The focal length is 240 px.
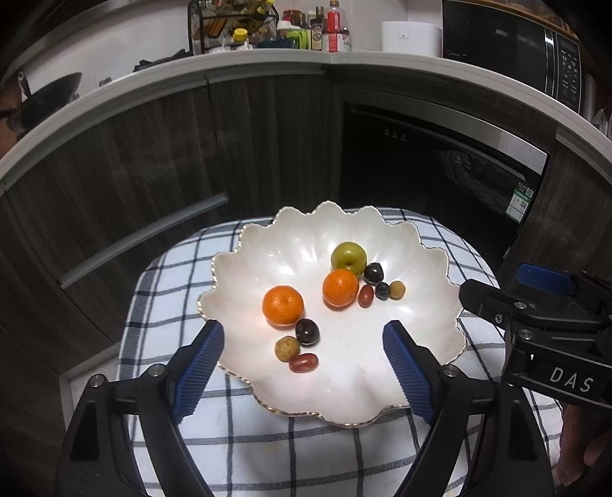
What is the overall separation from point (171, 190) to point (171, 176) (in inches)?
1.53

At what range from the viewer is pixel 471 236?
48.2 cm

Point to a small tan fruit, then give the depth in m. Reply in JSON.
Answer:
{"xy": [396, 289], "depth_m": 0.275}

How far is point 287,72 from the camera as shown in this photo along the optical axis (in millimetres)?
485

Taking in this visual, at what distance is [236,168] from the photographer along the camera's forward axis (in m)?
0.59

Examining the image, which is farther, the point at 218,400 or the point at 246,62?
the point at 246,62

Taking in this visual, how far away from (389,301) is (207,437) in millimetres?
265

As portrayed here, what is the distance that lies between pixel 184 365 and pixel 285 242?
0.839 feet

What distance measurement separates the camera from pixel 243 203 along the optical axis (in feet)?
2.22

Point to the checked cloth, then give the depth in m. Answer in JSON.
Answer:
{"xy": [172, 275], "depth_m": 0.324}

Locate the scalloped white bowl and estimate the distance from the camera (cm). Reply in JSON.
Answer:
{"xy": [428, 328], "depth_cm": 23.3}

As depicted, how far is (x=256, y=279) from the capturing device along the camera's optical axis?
0.956ft

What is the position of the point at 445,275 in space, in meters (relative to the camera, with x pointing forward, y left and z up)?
(0.242, -0.169, -0.018)

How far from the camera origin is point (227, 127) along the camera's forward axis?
0.50 metres

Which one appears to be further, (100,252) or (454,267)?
(100,252)

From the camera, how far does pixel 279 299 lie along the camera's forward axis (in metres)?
0.24

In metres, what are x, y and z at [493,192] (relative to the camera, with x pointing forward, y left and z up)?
(0.376, -0.420, 0.151)

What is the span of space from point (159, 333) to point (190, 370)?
23.7 cm

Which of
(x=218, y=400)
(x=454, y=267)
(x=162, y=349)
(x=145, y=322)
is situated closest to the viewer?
(x=218, y=400)

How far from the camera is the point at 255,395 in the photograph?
0.510ft
